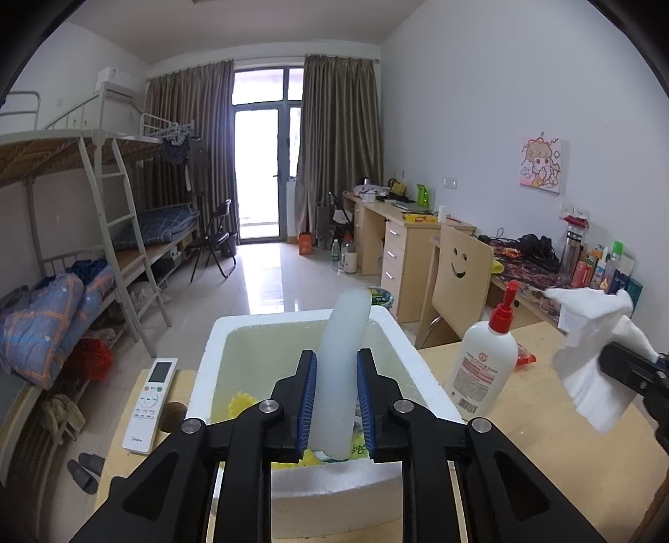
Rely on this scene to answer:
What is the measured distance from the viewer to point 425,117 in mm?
1885

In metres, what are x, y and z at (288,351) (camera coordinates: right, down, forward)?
(-0.046, 0.058, 0.238)

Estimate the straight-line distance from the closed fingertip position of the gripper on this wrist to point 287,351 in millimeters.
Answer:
120

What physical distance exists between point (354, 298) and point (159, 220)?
10.242 ft

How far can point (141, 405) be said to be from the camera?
25.8 cm

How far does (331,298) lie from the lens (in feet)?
6.901

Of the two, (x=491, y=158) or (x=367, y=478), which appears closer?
(x=367, y=478)

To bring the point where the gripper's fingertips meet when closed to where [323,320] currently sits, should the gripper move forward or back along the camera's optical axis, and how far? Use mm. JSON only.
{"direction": "forward", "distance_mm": 105}

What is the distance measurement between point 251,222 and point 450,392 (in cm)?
349.3

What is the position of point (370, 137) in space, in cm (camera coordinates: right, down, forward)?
(44.1, -200.5, 290.9)

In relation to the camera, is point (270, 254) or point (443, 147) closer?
point (443, 147)

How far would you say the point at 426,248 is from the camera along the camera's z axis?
153.6 cm

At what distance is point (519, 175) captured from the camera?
1.059m

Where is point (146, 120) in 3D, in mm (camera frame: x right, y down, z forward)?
(-2249, -2018, 1894)

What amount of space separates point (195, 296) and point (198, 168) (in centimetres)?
163.1

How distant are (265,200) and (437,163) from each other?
228.3cm

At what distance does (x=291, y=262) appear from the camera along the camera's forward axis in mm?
2822

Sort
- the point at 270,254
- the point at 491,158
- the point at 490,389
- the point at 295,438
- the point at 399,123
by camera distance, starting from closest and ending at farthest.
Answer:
the point at 295,438 → the point at 490,389 → the point at 491,158 → the point at 399,123 → the point at 270,254

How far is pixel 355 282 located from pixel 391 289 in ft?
2.076

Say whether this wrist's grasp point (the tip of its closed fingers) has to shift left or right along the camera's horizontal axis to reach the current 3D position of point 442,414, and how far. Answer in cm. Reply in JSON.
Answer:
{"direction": "right", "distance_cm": 6.5}

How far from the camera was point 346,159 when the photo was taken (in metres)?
3.019

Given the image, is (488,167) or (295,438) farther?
(488,167)

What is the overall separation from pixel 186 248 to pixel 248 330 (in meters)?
2.960

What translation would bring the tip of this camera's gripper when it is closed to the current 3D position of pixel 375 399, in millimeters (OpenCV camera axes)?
(13, 3, -48)

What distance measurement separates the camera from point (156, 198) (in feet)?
8.938

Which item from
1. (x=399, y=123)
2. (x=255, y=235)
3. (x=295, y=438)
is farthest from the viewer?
(x=255, y=235)

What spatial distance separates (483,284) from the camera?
78.2cm
